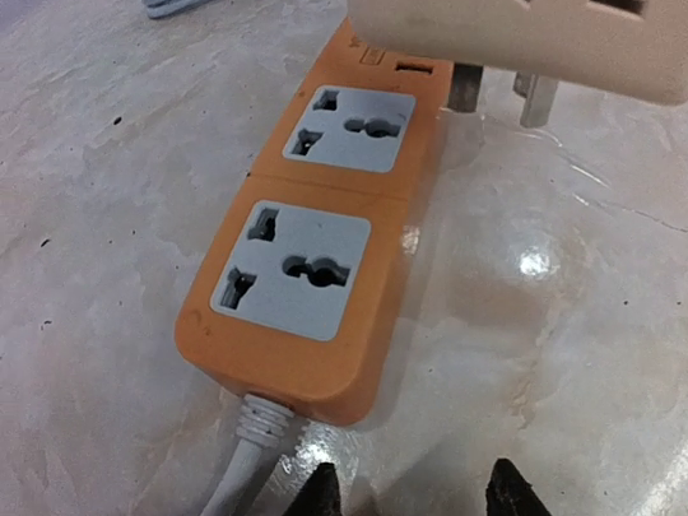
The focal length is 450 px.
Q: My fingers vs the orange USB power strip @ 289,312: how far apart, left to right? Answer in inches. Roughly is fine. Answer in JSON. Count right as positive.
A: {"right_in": -1}
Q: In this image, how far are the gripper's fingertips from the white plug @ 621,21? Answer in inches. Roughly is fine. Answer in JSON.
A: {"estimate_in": 4}
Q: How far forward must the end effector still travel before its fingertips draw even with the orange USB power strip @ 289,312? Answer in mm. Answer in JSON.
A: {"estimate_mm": 24}
